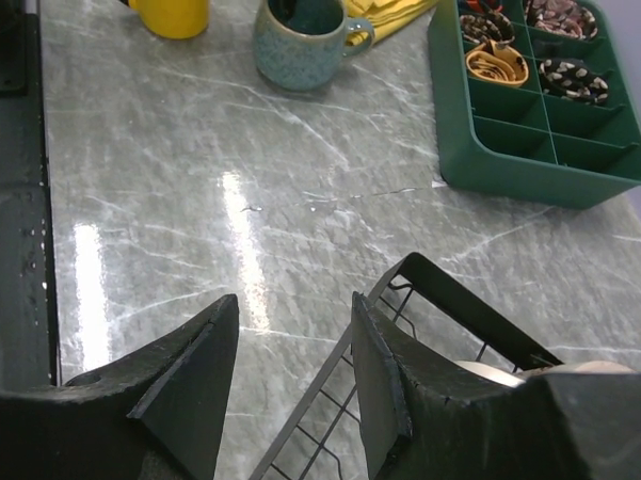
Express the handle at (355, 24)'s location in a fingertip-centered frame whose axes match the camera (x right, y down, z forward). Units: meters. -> (0.060, -0.282, 0.327)
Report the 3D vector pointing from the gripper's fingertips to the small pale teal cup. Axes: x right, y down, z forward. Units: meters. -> (-0.002, -0.236, 0.302)
